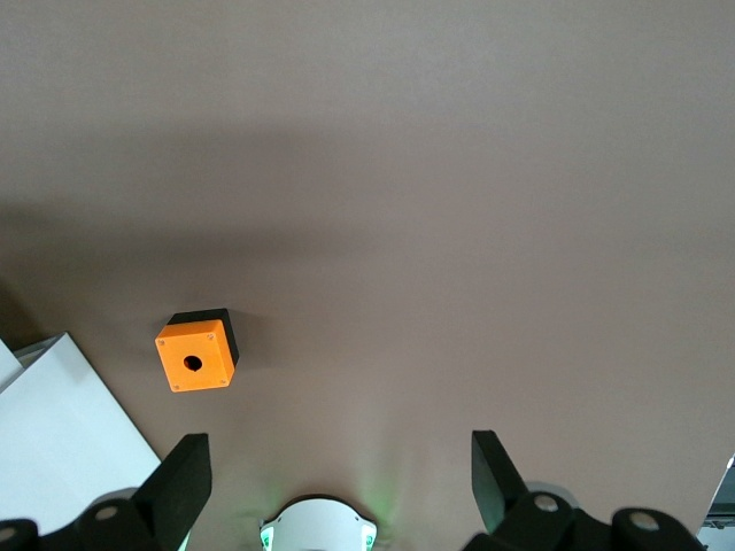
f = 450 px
[request] Given the surface at (510, 379) and the surface at (454, 64), return the one farther from the camera.
[reply] The surface at (510, 379)
[request] Given 80 cm, is the surface at (128, 237) nearer the camera than that?
[reply] Yes
[request] In this image, is the surface at (625, 484) over 100 cm away from the camera?
[reply] No
